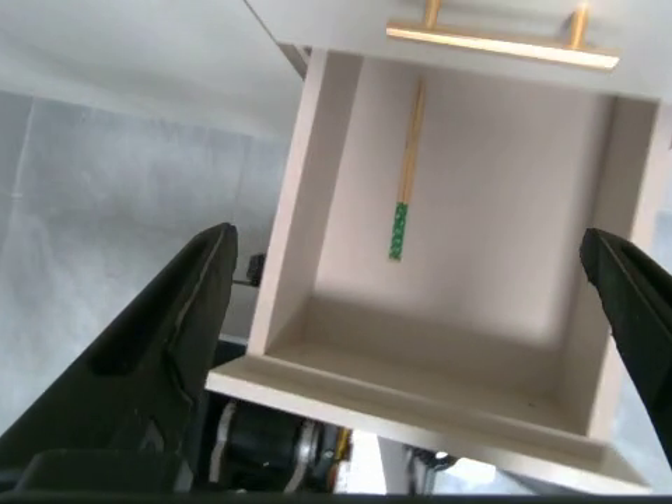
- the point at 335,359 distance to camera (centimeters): 53.5
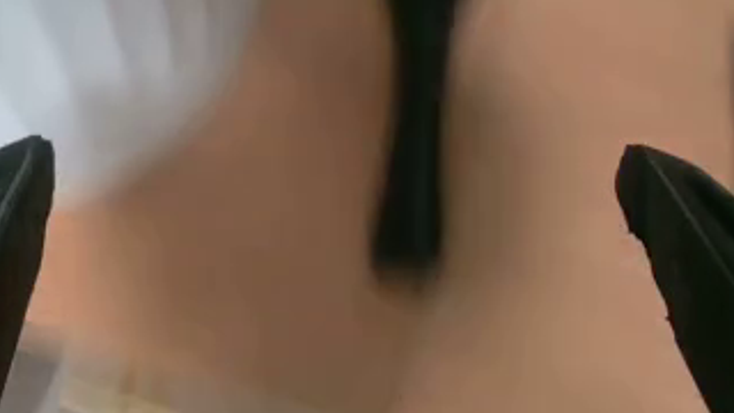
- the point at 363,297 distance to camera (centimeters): 22.5
